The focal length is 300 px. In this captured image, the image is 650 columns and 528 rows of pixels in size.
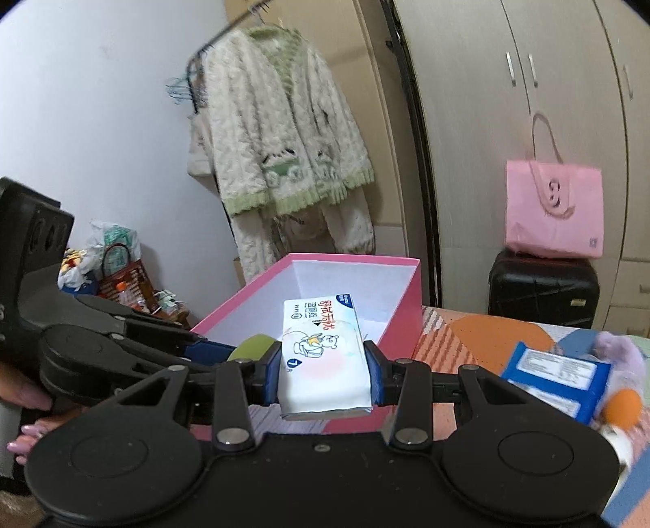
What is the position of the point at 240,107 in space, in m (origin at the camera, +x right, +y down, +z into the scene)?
(-0.230, -0.494, 0.737)

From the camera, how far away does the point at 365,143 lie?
1.100 metres

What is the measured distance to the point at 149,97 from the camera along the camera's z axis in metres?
1.023

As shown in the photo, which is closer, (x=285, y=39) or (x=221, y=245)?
(x=285, y=39)

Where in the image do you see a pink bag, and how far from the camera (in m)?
(553, 213), 0.652 m

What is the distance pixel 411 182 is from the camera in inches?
45.57

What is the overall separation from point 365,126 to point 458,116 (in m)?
0.396

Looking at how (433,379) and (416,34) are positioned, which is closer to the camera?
(433,379)

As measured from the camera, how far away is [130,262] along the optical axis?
1.048 metres

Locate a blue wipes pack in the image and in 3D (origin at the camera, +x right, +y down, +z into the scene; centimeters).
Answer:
(557,376), at (23.6, 9.5, 22.4)

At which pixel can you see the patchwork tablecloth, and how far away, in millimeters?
(459, 337), 381 millimeters

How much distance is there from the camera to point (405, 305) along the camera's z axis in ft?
1.040

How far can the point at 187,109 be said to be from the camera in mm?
1181

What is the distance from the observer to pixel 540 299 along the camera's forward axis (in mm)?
686

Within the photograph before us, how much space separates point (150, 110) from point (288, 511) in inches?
59.23

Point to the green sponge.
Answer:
[254, 345]

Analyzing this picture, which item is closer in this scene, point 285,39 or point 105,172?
point 285,39

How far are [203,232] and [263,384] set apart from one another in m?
1.443

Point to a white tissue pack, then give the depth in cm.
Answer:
(323, 358), 13.0 cm

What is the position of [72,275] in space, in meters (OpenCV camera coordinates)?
(-0.833, -0.020, 0.761)

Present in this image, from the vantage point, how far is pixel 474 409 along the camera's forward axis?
0.066 metres

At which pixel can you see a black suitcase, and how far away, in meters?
[542, 286], 0.673 meters

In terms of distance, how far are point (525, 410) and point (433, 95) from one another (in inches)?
39.45
